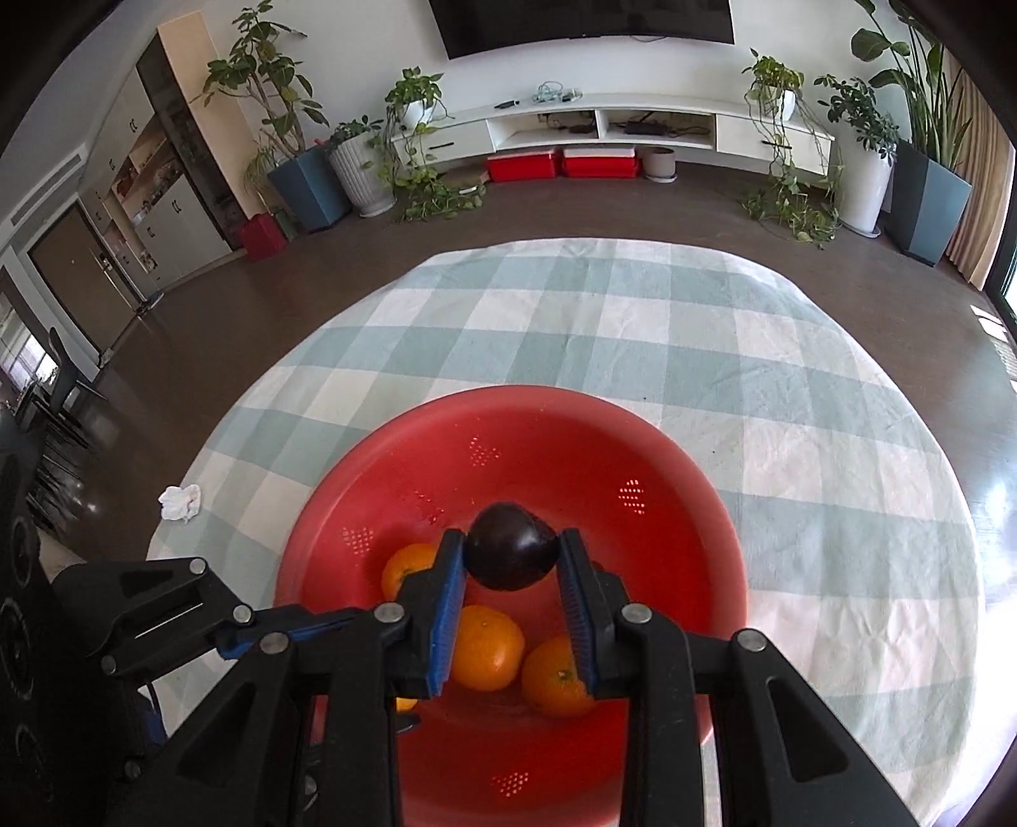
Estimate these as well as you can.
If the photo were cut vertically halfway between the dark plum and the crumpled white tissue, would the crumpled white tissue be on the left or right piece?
Left
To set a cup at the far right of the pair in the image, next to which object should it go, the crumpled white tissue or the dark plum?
The dark plum
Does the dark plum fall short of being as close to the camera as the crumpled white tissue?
No
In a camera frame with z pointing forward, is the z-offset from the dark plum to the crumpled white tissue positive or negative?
Positive
